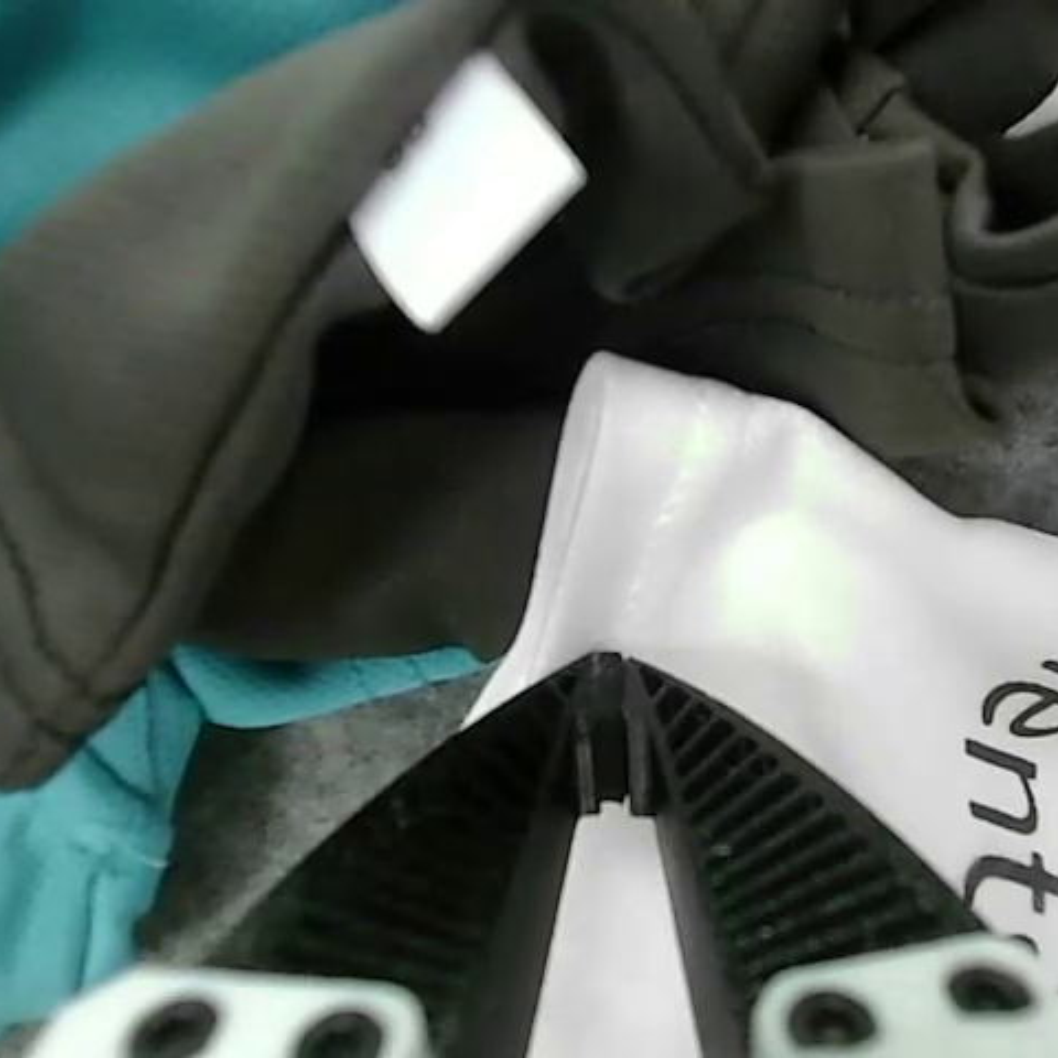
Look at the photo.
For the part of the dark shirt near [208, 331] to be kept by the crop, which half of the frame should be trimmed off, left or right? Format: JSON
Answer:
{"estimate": "right"}
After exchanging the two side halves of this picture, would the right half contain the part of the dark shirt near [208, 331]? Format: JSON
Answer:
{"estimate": "yes"}
